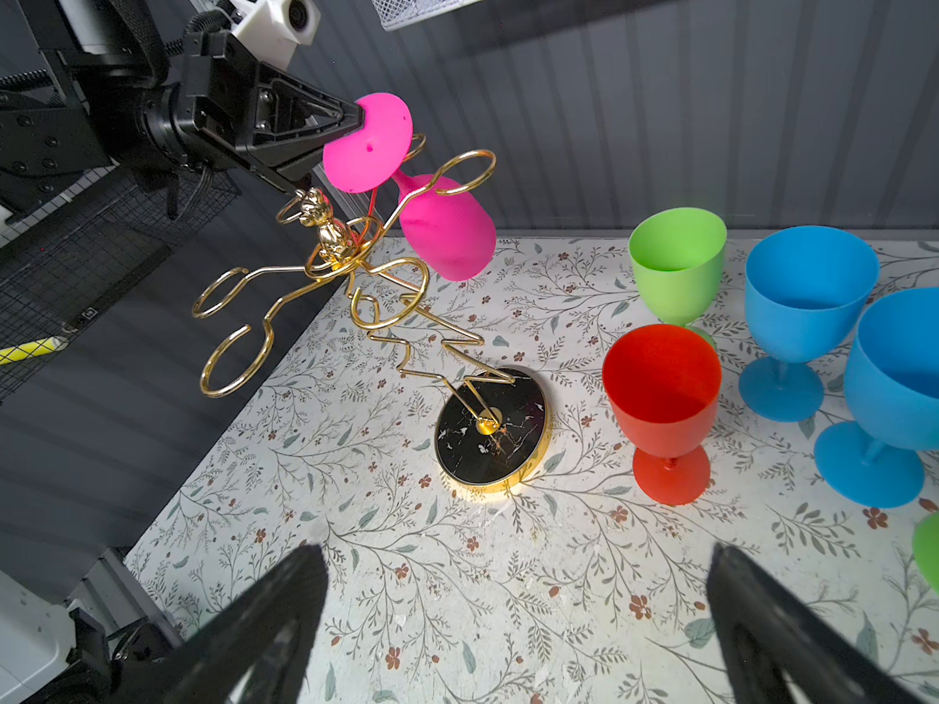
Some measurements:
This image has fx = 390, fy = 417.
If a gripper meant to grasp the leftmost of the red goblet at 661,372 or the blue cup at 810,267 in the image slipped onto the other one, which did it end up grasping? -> The blue cup
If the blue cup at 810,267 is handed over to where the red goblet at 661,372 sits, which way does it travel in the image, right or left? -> Left
